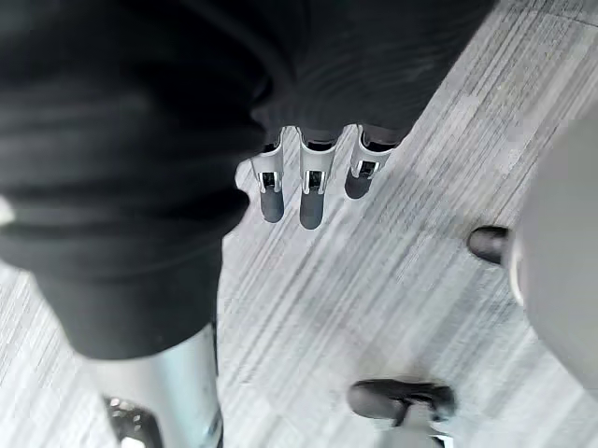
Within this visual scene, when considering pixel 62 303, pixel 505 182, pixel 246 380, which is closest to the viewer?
pixel 62 303

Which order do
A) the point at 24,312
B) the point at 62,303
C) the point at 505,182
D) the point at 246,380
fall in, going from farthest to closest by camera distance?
the point at 24,312 → the point at 246,380 → the point at 505,182 → the point at 62,303

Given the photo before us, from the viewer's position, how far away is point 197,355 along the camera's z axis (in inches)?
2.30

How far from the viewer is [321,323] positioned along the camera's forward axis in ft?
1.796

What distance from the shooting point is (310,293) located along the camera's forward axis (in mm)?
556

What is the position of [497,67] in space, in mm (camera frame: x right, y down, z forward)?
(349, -284, 471)

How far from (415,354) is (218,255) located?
1.773 feet

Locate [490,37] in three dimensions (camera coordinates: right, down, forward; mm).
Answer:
(341, -339, 475)

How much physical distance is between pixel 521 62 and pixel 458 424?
61.9 cm

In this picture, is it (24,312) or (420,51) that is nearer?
(420,51)

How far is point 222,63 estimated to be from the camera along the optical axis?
0.044 metres

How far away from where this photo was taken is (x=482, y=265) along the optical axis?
476mm

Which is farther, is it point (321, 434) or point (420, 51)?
point (321, 434)

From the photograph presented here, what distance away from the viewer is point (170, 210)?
0.049 meters

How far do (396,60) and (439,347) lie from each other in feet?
1.786

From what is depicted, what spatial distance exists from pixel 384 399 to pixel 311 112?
21.51 inches

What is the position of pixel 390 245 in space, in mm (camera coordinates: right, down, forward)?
(183, 19, 518)

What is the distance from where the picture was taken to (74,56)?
0.039 metres

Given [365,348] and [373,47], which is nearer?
[373,47]

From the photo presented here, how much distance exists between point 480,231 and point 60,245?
1.802ft

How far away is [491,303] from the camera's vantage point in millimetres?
473

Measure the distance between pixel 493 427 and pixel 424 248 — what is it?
31.8 cm

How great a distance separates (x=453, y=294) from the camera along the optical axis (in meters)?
0.489
